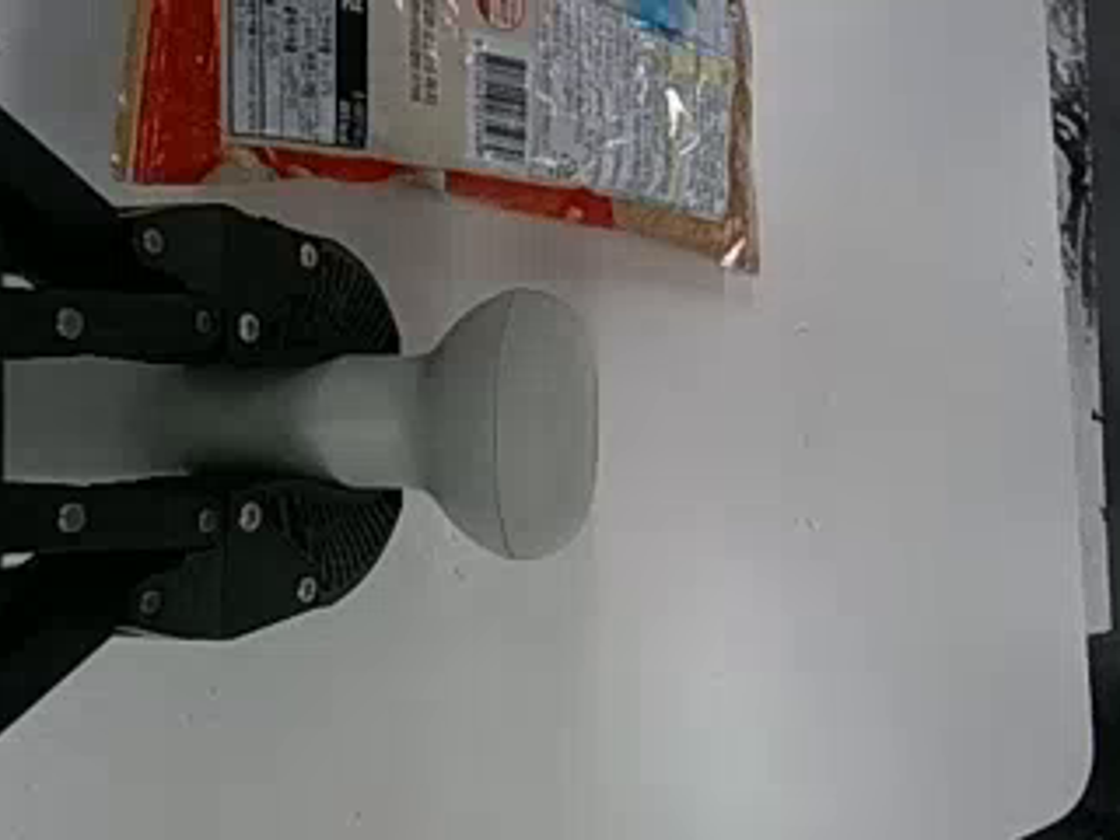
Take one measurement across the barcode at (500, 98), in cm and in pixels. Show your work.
True size ~ 3.2 cm
Endpoints: (500, 57), (500, 162)
Size in the image = 162 - 57 = 105 px
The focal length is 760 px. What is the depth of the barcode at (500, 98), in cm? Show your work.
Depth = focal length * true size / size in the image = 760 * 3.2 / 105 = 23.2 cm
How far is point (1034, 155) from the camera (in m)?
0.46
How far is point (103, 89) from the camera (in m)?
0.22
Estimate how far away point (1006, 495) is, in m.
0.42
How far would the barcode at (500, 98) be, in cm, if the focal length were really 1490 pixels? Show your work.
Depth = focal length * true size / size in the image = 1490 * 3.2 / 105 = 45.4 cm
